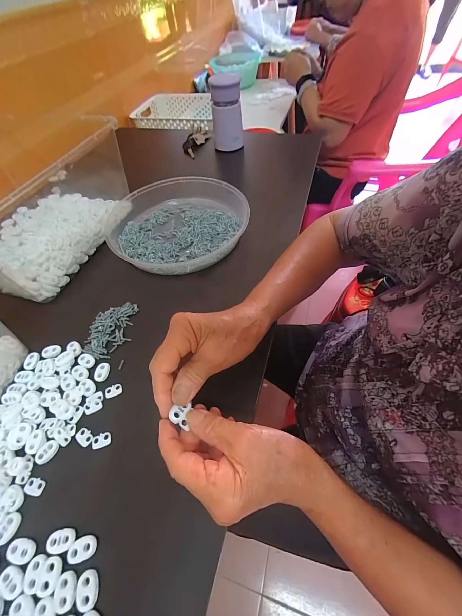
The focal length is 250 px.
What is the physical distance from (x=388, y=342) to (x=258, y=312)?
0.139m

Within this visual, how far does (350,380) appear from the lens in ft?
1.000

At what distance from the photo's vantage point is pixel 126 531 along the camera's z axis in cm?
22.5

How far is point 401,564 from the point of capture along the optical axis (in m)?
0.191

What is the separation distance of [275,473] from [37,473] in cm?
23.5

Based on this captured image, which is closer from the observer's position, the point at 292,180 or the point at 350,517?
the point at 350,517

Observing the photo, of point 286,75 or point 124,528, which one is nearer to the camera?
point 124,528

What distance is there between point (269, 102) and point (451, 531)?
1.418 metres

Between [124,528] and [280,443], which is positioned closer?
[280,443]

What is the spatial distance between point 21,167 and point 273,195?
648 mm

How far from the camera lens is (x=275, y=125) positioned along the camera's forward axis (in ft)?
3.718

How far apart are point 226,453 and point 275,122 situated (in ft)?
4.397

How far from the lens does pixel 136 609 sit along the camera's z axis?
0.637 ft

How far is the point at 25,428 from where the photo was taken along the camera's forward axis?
266 millimetres

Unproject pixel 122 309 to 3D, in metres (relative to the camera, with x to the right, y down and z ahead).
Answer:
(-0.152, 0.003, 0.357)

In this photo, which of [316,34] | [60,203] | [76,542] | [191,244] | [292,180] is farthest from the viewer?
[316,34]

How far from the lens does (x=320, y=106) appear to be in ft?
2.440

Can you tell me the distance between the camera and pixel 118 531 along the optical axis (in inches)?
8.82

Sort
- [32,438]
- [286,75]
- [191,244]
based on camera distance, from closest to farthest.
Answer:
[32,438], [191,244], [286,75]

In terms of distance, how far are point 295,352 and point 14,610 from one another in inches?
20.37

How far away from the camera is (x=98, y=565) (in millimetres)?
207

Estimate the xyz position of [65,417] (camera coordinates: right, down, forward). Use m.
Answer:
(-0.178, 0.118, 0.275)

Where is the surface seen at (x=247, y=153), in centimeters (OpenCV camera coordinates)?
(4.3, -40.9, 67.3)
